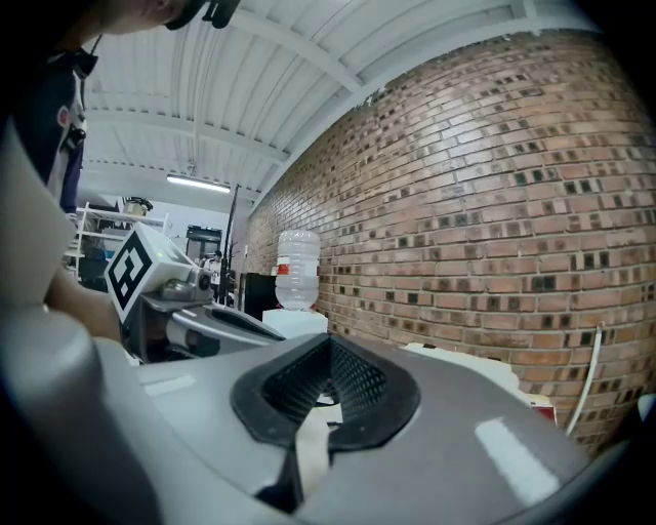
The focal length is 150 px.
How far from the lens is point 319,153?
129.6 cm

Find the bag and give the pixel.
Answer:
(472, 363)

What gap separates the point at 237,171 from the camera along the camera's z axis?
2.445m

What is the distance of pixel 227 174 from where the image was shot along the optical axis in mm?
2471

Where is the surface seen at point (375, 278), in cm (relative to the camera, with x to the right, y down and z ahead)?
(21.6, 10.0, 73.8)

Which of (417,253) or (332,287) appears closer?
(417,253)

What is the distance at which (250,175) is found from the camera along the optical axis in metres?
2.613

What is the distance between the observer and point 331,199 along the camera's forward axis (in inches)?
42.10

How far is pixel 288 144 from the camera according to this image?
189.3cm

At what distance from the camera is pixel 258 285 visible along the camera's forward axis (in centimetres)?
117.2

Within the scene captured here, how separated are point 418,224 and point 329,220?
609mm

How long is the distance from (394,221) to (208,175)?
352.5 centimetres

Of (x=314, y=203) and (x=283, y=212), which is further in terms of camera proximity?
(x=283, y=212)

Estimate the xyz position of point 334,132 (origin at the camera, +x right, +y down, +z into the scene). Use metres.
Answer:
(0.029, -1.101, 1.151)

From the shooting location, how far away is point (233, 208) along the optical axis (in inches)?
39.17

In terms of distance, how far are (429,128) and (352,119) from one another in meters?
0.719

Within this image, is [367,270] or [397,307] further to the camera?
[367,270]

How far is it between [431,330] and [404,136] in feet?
3.068
